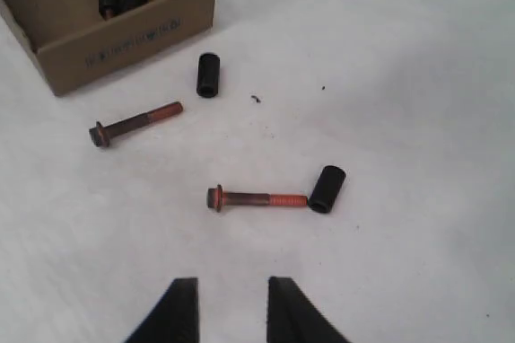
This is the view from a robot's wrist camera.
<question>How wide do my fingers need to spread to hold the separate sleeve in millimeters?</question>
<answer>18</answer>
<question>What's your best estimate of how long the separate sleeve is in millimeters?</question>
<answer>38</answer>
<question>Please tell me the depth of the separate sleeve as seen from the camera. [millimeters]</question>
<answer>350</answer>
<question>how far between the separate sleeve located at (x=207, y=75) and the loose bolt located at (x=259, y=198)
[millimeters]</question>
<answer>109</answer>
